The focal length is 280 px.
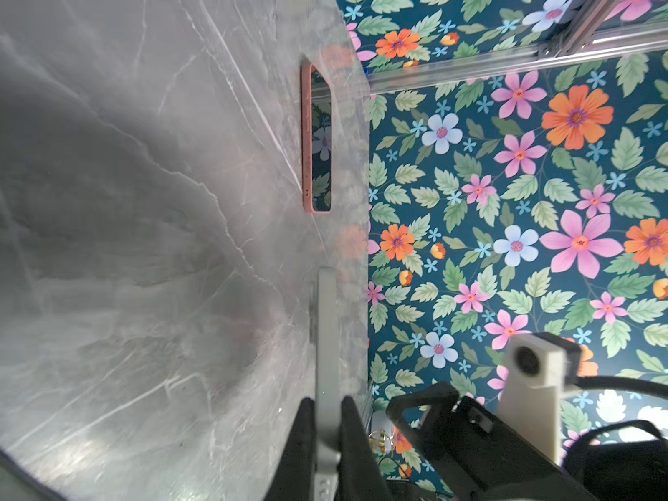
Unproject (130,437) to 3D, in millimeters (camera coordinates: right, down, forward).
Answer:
(-95, 82, 128)

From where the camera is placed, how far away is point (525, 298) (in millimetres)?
642

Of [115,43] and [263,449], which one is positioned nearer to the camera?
[115,43]

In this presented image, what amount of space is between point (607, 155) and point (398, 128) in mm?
426

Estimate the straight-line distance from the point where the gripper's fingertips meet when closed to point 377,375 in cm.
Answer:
74.3

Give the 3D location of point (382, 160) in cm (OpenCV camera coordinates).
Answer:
(12.3, -21.6, 71.8)

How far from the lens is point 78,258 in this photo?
0.108m

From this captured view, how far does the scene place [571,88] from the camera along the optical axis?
583 mm

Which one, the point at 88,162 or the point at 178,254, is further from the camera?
the point at 178,254

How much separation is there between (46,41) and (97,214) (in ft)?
0.188

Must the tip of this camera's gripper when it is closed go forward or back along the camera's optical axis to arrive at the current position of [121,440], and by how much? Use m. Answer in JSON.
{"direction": "forward", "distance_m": 0.031}

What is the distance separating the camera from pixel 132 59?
126 millimetres

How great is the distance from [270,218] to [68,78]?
0.499ft

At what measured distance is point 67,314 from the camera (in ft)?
0.343

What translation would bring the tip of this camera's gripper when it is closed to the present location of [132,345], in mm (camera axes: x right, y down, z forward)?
(-92, -11, 35)

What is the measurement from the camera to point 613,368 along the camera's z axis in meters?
0.600

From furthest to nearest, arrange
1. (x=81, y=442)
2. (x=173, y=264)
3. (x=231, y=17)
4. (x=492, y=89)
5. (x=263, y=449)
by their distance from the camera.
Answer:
(x=492, y=89)
(x=263, y=449)
(x=231, y=17)
(x=173, y=264)
(x=81, y=442)

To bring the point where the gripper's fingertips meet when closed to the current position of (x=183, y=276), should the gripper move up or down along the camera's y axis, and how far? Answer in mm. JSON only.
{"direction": "up", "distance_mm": 38}

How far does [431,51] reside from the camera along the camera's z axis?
58.9 centimetres

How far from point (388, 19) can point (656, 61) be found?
20.32 inches

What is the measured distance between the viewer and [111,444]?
0.120 meters

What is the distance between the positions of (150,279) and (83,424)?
2.35 inches

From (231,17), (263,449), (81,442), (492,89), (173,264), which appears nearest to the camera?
(81,442)

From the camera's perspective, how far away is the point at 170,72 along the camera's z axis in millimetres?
145

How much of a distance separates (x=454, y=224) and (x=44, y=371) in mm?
708

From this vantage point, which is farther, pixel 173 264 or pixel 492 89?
pixel 492 89

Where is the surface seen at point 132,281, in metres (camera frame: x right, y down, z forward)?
(-0.094, 0.014, 0.129)
